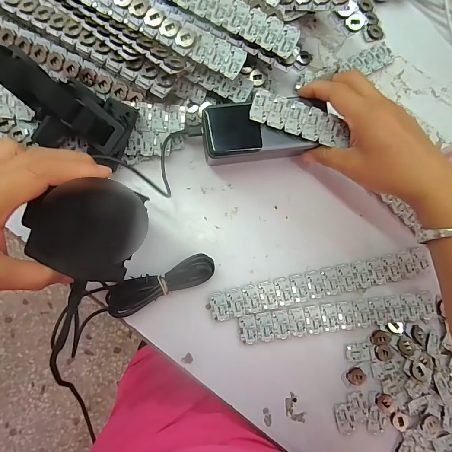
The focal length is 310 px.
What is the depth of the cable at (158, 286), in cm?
32.0
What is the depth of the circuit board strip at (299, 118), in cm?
30.3
